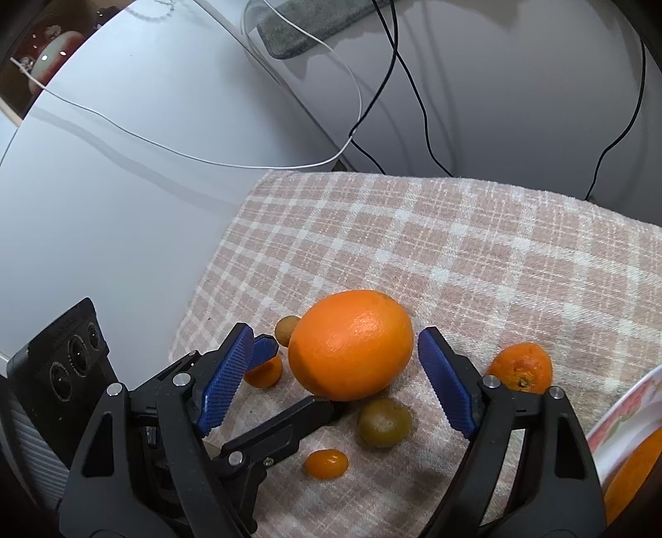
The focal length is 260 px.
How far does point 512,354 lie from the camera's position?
9.6 centimetres

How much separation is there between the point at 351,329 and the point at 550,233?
0.492 feet

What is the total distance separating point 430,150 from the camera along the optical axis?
32.7 cm

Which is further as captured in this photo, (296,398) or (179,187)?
(179,187)

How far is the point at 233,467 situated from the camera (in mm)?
69

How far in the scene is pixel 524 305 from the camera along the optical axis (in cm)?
12.2

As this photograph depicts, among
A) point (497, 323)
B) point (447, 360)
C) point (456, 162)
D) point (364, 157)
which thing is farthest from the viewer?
point (364, 157)

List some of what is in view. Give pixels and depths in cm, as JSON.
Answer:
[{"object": "pink-and-white checked cloth", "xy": [476, 256], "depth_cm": 15.4}]

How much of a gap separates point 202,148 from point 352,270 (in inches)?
11.09

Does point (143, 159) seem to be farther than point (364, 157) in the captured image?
No

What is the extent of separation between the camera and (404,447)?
12.4 centimetres

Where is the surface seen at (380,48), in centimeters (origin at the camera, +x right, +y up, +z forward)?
(5.8, 26.0, 22.6)

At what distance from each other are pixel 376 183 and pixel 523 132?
0.723 ft

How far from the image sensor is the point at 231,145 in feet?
1.101

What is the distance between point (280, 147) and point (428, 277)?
1.135 ft

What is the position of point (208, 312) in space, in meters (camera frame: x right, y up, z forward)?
(-0.160, -0.066, 0.295)

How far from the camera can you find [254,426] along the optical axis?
0.182 m

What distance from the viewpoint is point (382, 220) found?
0.207m
